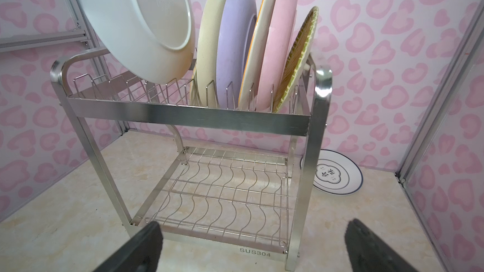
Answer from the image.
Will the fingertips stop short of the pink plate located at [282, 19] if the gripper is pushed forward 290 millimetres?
No
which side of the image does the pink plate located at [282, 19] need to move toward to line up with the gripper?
Left
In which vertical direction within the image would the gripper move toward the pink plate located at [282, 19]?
Up
